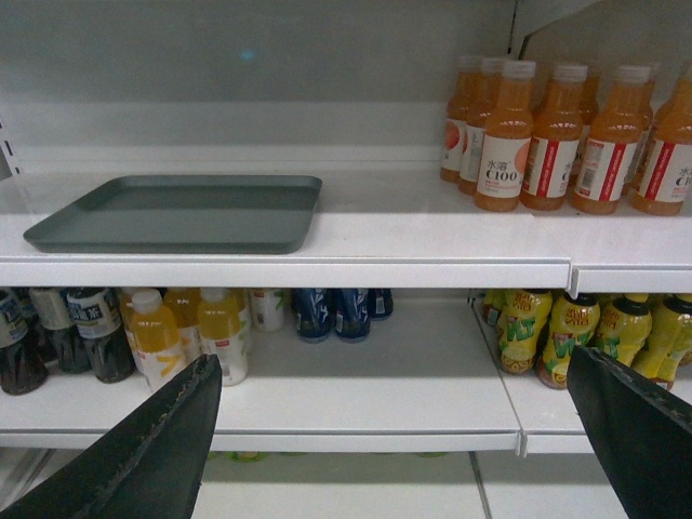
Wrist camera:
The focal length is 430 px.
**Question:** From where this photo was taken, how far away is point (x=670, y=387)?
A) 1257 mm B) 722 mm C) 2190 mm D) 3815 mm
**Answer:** B

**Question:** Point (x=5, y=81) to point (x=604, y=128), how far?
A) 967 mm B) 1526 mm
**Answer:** A

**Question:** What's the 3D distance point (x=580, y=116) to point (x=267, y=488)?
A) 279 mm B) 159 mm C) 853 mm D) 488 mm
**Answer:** C

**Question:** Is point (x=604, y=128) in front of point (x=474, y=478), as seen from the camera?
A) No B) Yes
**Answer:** B

